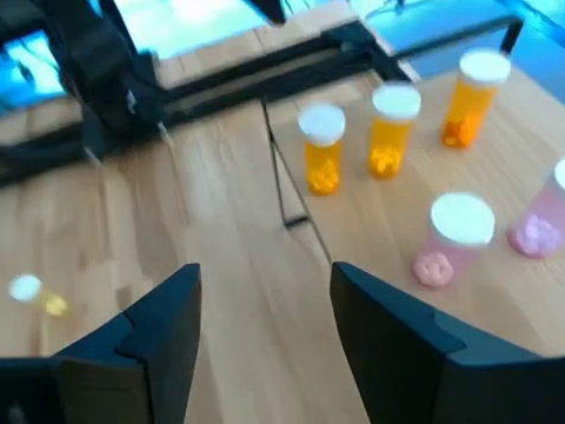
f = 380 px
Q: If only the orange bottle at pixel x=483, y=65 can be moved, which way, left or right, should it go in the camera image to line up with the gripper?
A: left
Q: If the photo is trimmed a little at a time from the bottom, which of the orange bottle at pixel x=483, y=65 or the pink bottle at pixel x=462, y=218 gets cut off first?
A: the pink bottle
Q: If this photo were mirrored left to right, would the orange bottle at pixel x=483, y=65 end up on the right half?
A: no
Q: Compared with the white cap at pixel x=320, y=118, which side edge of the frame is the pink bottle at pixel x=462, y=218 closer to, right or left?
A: right
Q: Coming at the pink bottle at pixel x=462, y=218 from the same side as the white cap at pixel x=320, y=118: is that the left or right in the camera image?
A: left
